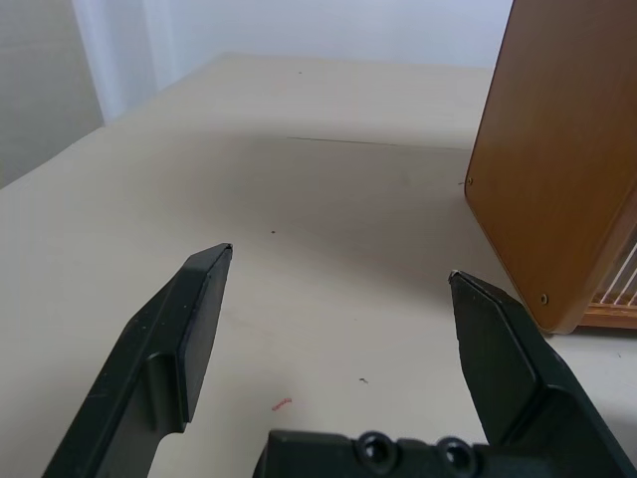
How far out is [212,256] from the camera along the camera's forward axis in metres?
0.093

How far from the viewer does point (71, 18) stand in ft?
2.105

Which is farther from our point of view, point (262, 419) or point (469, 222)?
point (469, 222)

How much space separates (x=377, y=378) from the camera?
165 millimetres

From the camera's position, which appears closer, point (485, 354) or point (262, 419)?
point (485, 354)

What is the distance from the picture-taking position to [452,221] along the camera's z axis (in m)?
0.278

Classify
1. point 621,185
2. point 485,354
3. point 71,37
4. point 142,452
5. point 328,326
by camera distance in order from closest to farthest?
1. point 142,452
2. point 485,354
3. point 621,185
4. point 328,326
5. point 71,37

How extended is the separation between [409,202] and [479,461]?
244mm

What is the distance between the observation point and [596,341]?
0.635ft

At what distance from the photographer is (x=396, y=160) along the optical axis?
35.0 centimetres

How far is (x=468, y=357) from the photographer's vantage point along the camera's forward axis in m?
0.096

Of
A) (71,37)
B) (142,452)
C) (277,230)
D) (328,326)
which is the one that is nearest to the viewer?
(142,452)

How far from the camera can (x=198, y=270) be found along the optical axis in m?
0.084

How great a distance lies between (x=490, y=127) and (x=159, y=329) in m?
0.256

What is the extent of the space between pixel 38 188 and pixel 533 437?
343 millimetres

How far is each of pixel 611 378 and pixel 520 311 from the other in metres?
0.138

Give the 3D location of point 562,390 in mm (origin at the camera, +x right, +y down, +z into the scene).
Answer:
(42, 26, 67)

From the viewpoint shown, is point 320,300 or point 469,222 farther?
point 469,222

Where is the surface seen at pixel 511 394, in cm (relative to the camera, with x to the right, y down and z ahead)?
(3.7, 3.0, 7.6)

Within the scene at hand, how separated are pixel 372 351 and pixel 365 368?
0.011m

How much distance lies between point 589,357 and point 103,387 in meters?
0.208

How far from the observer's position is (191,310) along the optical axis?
7.4 centimetres

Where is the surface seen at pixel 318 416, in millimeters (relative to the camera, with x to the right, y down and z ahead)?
(0, 67, 150)
